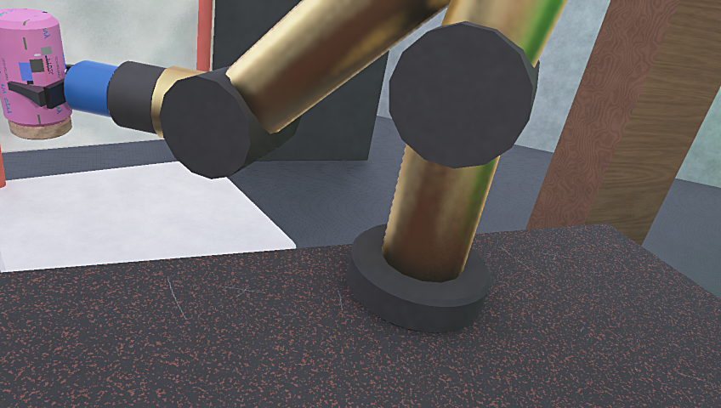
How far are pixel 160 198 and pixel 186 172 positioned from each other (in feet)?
0.417

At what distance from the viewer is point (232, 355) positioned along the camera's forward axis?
37.7 cm

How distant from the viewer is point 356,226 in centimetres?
198.3

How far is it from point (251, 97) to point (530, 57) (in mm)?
240

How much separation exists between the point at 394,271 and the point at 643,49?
2.972ft

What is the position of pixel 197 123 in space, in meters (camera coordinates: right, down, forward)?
(-0.152, -0.075, 0.488)

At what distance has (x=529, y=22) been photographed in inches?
13.51

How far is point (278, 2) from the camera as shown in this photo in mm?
2049

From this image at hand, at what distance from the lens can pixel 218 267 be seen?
46.6 centimetres

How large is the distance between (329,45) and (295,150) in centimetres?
200.4

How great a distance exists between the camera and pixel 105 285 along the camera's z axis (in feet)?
1.374

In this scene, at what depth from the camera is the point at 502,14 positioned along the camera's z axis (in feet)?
1.120

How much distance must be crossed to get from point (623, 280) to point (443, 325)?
0.859 ft

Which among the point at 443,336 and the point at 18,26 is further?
the point at 18,26

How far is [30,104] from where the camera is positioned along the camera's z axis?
0.536 meters

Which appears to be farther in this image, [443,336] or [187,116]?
[187,116]

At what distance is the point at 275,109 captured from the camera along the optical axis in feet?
1.549

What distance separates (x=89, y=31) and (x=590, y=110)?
103.9 cm

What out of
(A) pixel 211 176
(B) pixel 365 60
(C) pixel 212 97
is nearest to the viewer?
(B) pixel 365 60

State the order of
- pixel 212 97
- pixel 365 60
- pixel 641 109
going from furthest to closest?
pixel 641 109 → pixel 212 97 → pixel 365 60

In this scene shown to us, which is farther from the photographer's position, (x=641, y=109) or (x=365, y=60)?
(x=641, y=109)

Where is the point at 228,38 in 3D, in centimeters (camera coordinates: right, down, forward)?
(-51.6, -64.5, 204.0)

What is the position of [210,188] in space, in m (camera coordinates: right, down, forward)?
(-0.310, -0.032, 1.079)
